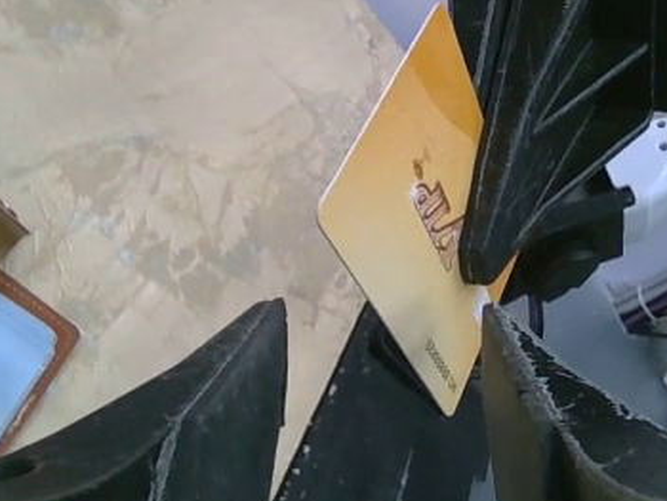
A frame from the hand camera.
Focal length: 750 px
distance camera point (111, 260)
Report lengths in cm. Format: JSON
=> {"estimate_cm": 34.6}
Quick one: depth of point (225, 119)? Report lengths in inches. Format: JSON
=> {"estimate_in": 18.0}
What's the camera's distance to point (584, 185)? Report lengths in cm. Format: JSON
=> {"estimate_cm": 42.7}
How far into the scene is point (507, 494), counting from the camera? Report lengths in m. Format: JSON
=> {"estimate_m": 0.099}
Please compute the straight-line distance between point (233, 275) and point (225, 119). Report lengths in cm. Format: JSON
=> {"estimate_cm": 11.0}
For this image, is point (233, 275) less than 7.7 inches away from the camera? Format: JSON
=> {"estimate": false}
